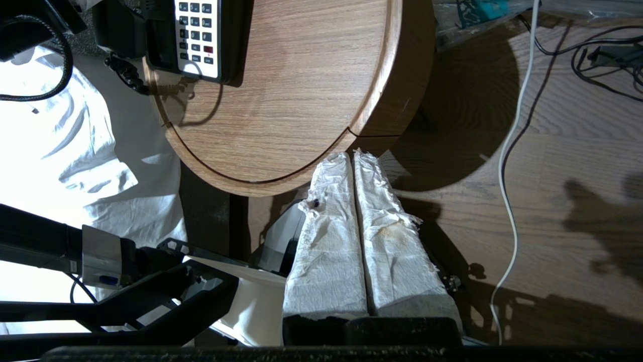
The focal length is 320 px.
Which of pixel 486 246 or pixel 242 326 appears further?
pixel 486 246

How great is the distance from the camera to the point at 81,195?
0.706 metres

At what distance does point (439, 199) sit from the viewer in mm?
891

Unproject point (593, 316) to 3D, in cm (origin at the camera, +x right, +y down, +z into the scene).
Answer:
(64.2, 31.8, 76.7)

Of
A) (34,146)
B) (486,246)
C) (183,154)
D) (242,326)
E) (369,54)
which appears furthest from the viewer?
(486,246)

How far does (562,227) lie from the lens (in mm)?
758

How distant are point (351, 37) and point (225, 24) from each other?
0.150 metres

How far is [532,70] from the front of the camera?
0.733 m

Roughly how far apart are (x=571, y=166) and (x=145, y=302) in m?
0.859

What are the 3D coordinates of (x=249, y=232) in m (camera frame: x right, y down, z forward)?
(-0.282, 0.187, 1.238)

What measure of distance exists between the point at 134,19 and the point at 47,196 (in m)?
0.501

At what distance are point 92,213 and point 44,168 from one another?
0.450 feet

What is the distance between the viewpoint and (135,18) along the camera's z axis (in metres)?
0.397

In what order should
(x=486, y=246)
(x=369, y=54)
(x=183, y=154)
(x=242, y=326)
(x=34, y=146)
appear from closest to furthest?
(x=369, y=54), (x=242, y=326), (x=183, y=154), (x=34, y=146), (x=486, y=246)

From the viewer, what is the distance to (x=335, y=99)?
1.129 ft

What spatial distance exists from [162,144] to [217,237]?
0.399 metres

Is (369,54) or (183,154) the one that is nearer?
(369,54)

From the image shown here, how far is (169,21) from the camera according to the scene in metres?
0.398

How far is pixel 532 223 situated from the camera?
789mm

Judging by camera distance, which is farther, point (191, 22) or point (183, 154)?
point (183, 154)

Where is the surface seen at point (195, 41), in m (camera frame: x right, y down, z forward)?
(-0.153, -0.168, 0.386)

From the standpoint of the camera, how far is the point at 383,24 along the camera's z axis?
0.305 metres

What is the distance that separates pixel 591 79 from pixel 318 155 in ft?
2.253
